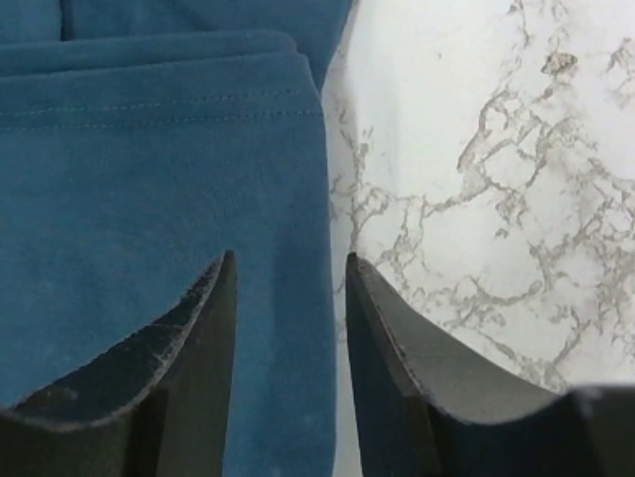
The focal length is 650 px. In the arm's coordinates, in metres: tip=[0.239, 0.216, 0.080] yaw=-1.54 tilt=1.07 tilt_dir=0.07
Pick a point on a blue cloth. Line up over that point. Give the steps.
Blue cloth: pixel (61, 5)
Spot straight below the gripper: (299, 283)
Gap right in the picture ≈ -0.082 m
Gap up in the picture ≈ 0.096 m
Picture right, in the arm's axes = (cos(yaw), sin(yaw)) = (cos(-1.54), sin(-1.54)) = (0.031, -1.000)
Picture up, in the arm's axes = (-sin(yaw), cos(yaw)) = (1.000, 0.031)
Move = gap right × picture right + gap up × picture up = -0.082 × (0.031, -1.000) + 0.096 × (1.000, 0.031) = (0.093, 0.085) m
New position = tip + move = (0.239, 0.216) + (0.093, 0.085) = (0.332, 0.301) m
Distance to move = √(0.093² + 0.085²) = 0.126 m
Lined up before the move (within 0.02 m)? 0.126 ≥ 0.02, so no
